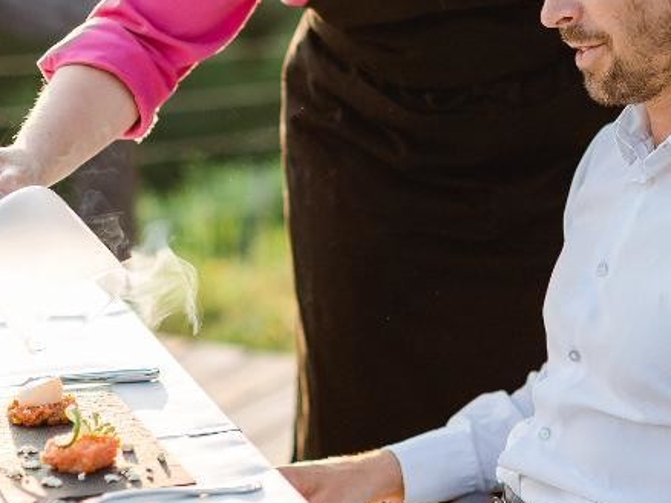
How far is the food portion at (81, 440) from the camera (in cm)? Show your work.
Edge pixels: (54, 436), (111, 470)
Physical size across the view ≈ 5.3 cm
Size in the image = √((111 - 54)² + (470 - 436)²) = 66 px
Focal length ≈ 1740 px
Distance = focal length × physical size / size in the image = 1740 × 5.3 / 66 = 139.7 cm
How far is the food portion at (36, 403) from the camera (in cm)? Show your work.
Edge pixels: (8, 404), (74, 404)
Physical size across the view ≈ 5.7 cm
Size in the image = 74 - 8 = 66 px
Distance = focal length × physical size / size in the image = 1740 × 5.7 / 66 = 150.3 cm
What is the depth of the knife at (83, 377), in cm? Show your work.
Edge pixels: (24, 380), (160, 375)
Physical size across the view ≈ 12.9 cm
Size in the image = √((160 - 24)² + (380 - 375)²) = 136 px
Distance = focal length × physical size / size in the image = 1740 × 12.9 / 136 = 165.0 cm
